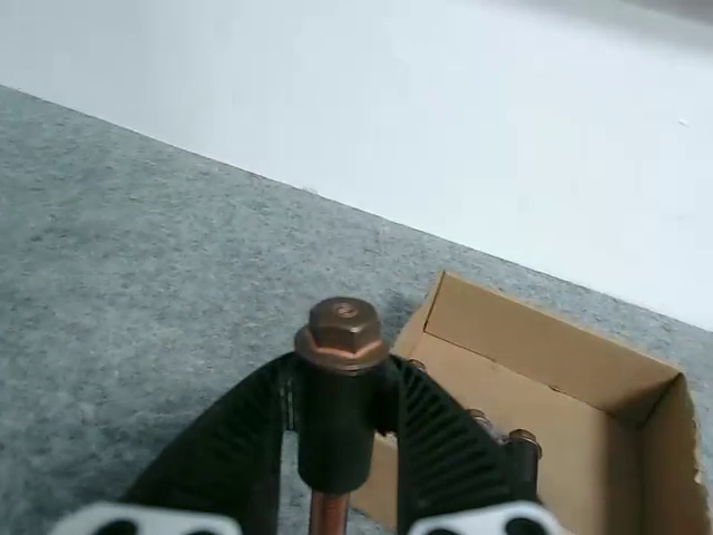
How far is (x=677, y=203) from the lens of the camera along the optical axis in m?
0.406

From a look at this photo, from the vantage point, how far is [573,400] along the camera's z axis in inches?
12.63

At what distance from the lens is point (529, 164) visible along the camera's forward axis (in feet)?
1.397

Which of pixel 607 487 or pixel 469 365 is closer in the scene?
pixel 607 487

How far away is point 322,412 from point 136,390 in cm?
17.8

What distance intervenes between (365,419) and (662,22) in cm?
38.0

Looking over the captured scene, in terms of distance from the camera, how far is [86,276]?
1.042ft

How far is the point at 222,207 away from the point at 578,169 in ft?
0.985

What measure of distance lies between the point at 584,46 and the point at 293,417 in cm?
37.4

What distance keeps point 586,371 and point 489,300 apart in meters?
0.073

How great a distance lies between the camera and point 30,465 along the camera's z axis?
0.690ft

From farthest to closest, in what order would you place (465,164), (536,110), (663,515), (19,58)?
(19,58) → (465,164) → (536,110) → (663,515)

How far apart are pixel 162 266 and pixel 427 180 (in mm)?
238

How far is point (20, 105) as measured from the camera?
515 mm

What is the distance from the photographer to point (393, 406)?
0.380ft

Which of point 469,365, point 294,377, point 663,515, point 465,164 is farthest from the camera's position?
point 465,164

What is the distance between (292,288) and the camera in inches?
14.03

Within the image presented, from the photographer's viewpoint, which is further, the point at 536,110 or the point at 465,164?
the point at 465,164

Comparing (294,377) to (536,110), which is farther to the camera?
(536,110)

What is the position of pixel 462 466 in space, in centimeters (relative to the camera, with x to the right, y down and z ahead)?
(1.6, 3.5, 8.9)

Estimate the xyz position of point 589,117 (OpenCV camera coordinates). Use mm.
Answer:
(173, -119, 398)

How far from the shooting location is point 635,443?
301mm

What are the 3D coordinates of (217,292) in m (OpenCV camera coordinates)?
(-0.101, 0.016, 0.334)
